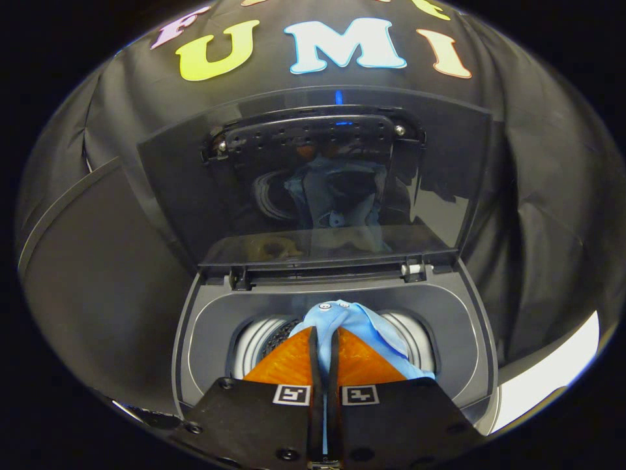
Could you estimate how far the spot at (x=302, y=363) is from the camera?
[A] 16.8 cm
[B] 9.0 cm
B
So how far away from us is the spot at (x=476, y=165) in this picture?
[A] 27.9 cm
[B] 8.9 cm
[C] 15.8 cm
C
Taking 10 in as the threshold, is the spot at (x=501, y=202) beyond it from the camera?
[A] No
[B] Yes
B
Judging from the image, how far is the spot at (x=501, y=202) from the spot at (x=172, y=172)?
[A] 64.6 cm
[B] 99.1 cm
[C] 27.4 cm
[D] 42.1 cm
B
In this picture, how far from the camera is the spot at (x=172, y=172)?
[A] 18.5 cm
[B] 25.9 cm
A
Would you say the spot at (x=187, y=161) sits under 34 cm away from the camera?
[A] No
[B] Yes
B
